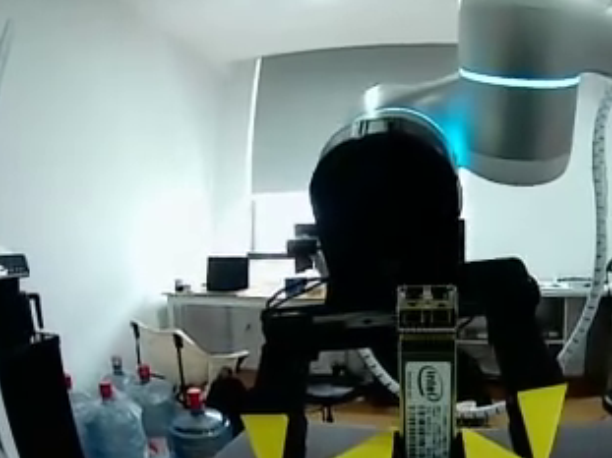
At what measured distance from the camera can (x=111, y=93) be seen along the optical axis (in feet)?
7.07

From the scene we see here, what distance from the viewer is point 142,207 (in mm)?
2492

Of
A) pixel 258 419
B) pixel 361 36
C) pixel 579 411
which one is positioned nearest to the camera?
pixel 258 419

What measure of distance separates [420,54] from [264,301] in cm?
206.6

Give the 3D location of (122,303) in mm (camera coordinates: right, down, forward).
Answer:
(-1115, 396, 2277)

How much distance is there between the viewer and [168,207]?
2.74m

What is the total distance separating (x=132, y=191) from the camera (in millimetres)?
2397

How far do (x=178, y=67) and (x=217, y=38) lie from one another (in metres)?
0.38

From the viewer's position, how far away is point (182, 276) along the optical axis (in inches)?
112.67

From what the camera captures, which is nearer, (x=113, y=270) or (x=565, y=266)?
(x=113, y=270)

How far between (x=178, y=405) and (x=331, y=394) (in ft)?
2.50

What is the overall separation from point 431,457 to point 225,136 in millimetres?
3443

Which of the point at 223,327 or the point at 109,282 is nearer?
the point at 109,282

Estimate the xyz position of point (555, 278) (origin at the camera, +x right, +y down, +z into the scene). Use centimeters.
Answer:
(166.0, 31.2, 239.6)

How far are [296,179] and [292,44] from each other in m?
1.07

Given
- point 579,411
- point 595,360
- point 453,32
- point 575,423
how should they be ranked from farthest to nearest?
point 453,32, point 595,360, point 579,411, point 575,423

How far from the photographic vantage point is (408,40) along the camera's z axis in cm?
283.4

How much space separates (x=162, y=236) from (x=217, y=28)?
146.7 cm

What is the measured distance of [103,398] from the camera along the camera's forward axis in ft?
4.97

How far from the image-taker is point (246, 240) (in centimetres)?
323.3

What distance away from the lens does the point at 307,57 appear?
3.14 m

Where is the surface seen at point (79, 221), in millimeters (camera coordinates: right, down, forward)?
(-1233, -76, 1988)

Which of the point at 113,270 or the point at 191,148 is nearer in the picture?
the point at 113,270
